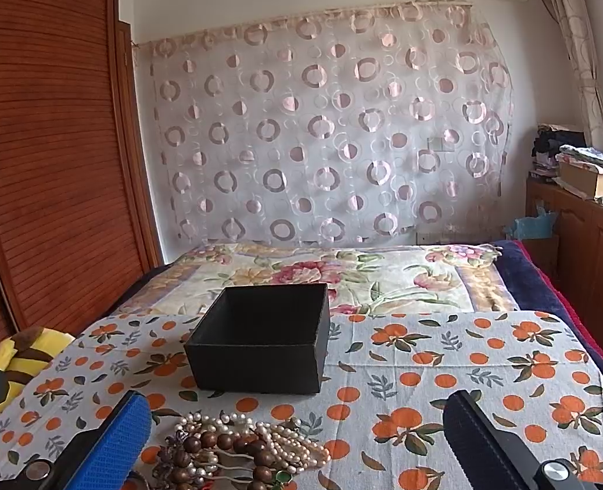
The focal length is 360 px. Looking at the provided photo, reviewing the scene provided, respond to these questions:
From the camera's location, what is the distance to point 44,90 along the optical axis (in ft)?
2.81

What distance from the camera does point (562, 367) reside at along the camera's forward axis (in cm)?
28.2

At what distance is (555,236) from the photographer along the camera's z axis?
1.56 metres

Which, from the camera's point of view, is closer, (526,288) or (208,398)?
(208,398)

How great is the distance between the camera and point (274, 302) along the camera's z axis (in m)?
0.42

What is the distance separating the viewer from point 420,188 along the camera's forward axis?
6.836ft

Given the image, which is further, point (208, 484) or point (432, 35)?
point (432, 35)

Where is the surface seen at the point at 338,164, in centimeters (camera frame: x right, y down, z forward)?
(22.1, -49.1, 212.6)

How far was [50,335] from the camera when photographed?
59.3 cm

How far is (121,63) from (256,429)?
154.8 cm

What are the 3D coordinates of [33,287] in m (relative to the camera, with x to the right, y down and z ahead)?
(-0.780, 0.094, 0.829)

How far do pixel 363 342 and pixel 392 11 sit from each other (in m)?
2.14

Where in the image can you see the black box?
(262,336)

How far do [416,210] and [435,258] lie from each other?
88.0cm

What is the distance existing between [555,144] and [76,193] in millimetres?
2303

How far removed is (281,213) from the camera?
2.27m

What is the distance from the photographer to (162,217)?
2.39 meters

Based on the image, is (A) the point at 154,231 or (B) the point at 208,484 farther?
(A) the point at 154,231
